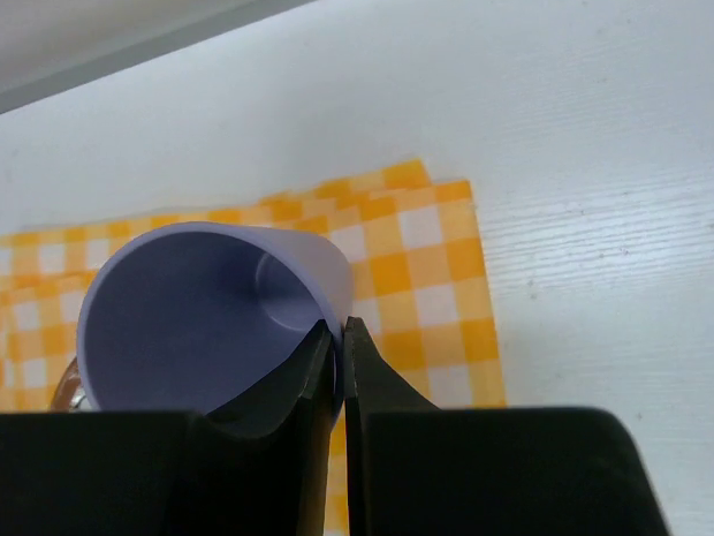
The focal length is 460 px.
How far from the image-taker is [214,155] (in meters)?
0.367

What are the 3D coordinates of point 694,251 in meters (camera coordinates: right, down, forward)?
(0.193, -0.009, 0.258)

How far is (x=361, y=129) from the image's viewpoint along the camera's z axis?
1.076ft

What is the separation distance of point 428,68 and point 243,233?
0.239 meters

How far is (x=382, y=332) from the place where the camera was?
0.303 m

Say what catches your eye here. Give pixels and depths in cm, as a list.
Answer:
- cup (205,312): 18.9 cm

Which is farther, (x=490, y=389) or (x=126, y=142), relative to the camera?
(x=126, y=142)

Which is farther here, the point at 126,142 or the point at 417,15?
the point at 126,142

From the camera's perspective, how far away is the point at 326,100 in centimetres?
33.9

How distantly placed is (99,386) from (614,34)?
0.332 meters

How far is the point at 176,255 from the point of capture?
0.160 m

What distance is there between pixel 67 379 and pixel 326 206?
24.3cm

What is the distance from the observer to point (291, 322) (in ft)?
0.726

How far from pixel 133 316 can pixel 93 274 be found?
0.270 metres

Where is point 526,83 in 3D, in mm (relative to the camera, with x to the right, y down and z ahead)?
(110, -120, 294)

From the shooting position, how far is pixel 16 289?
0.400 metres

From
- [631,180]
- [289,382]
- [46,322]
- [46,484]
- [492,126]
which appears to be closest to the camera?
[46,484]

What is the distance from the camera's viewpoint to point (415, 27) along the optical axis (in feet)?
1.055
